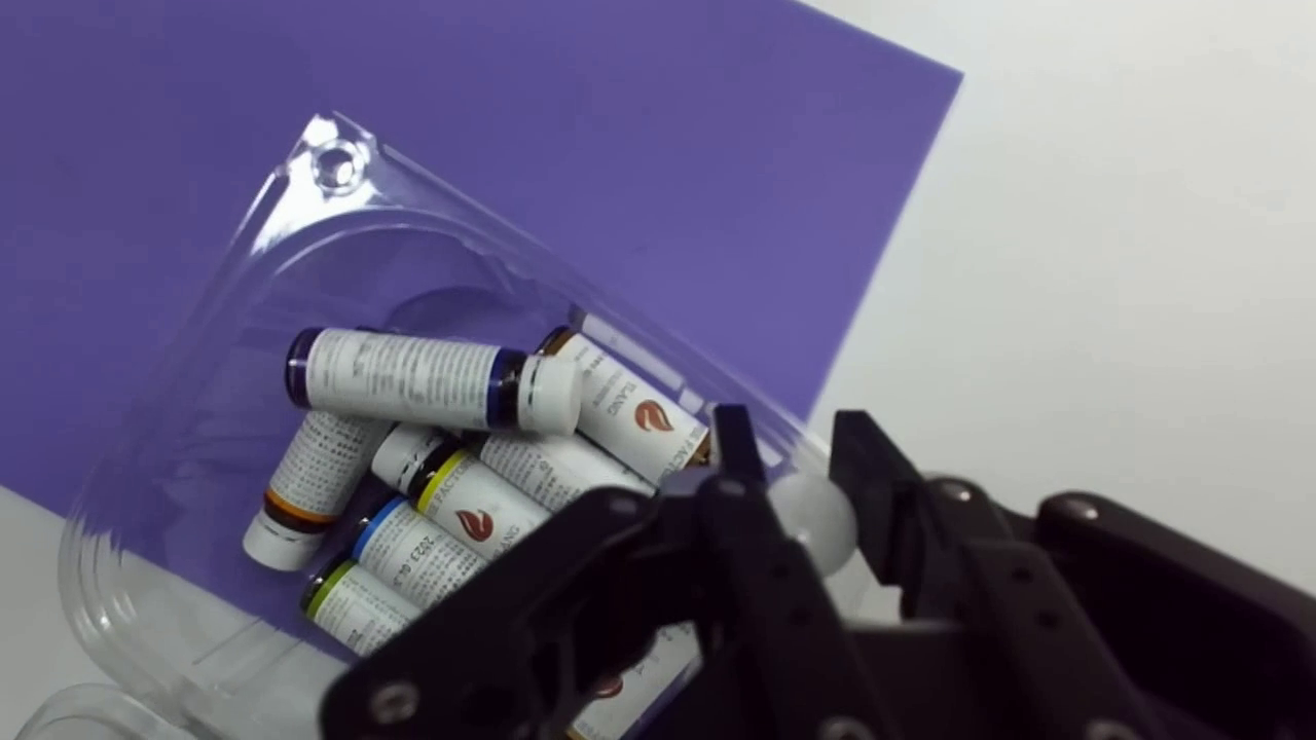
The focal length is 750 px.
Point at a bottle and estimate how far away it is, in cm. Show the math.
Pixel: (386, 376)
Edges: (286, 364), (579, 398)
Size in pixels = √((579 − 286)² + (398 − 364)²) = 295 px
Physical size ≈ 8.3 cm
Depth = focal length × physical size / size in pixels = 750 × 8.3 / 295 = 21.1 cm
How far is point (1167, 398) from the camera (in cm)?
24.3
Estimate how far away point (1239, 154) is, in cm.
23.9
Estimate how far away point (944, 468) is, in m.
0.248
